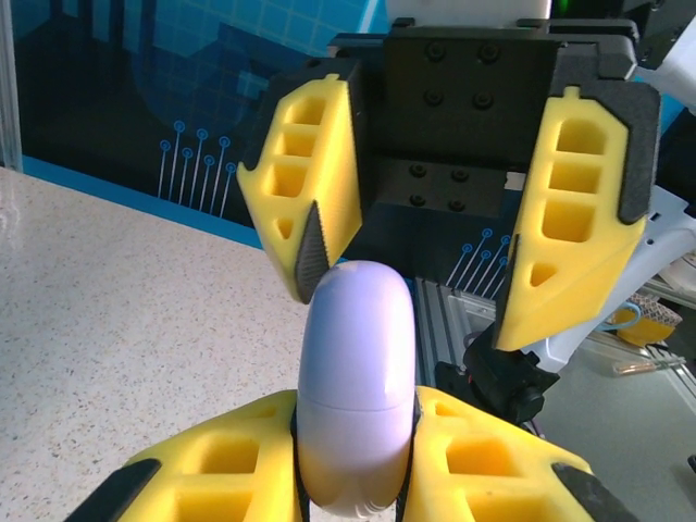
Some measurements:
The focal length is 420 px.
Question: Which lies at a shorter distance from the camera: the case at (357, 380) or the spot at (481, 252)? Reply in plain English.
Answer: When the case at (357, 380) and the spot at (481, 252) are compared by distance to the camera, the closer is the case at (357, 380).

Question: Tell me the distance between the spot at (272, 430) and the case at (357, 380). A rough figure will do. Reply in plain English.
Answer: Between the spot at (272, 430) and the case at (357, 380), the distance is 2 cm.

Question: How much farther off is the spot at (170, 115) than the spot at (90, 378)? A rough figure will do. Reply in plain English.
Answer: Relative to the camera, the spot at (170, 115) is deeper than the spot at (90, 378) by 25 cm.

